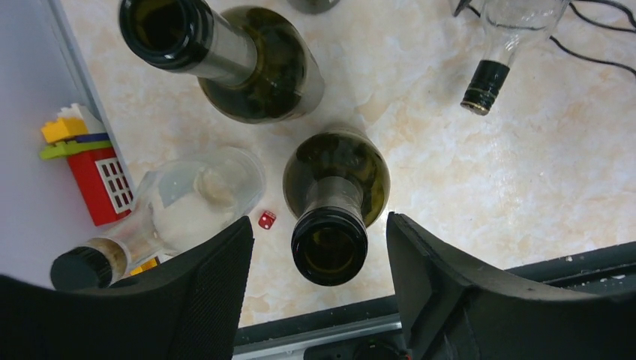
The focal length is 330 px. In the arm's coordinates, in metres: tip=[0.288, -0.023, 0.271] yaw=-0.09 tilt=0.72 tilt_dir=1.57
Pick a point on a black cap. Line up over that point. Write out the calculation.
Black cap: at (80, 268)
Spot straight below the gripper: (323, 222)
Gap right in the image ≈ -0.128 m
Gap up in the image ≈ -0.030 m
Image right, in the arm's axes = (cos(yaw), sin(yaw)) = (cos(-0.09), sin(-0.09)) = (0.996, -0.090)
Image up, in the arm's axes = (-sin(yaw), cos(yaw)) = (0.090, 0.996)
Move = gap right · image right + gap up · image up = -0.128 · (0.996, -0.090) + (-0.030) · (0.090, 0.996) = (-0.130, -0.018) m
New position = tip + move = (0.288, -0.023) + (-0.130, -0.018) = (0.158, -0.041) m
Length of the move = √((-0.130)² + (-0.018)²) = 0.131 m
Lined up to begin with (within 0.02 m)? 0.131 ≥ 0.02, so no
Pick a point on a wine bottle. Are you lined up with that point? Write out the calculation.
Wine bottle: at (241, 49)
Spot straight below the gripper: (323, 222)
Gap right in the image ≈ -0.037 m
Gap up in the image ≈ 0.078 m
Image right, in the arm's axes = (cos(yaw), sin(yaw)) = (cos(-0.09), sin(-0.09)) = (0.996, -0.090)
Image up, in the arm's axes = (-sin(yaw), cos(yaw)) = (0.090, 0.996)
Move = gap right · image right + gap up · image up = -0.037 · (0.996, -0.090) + 0.078 · (0.090, 0.996) = (-0.030, 0.081) m
New position = tip + move = (0.288, -0.023) + (-0.030, 0.081) = (0.258, 0.058) m
Length of the move = √((-0.030)² + 0.081²) = 0.086 m
Lined up (within 0.02 m)? 0.086 ≥ 0.02, so no
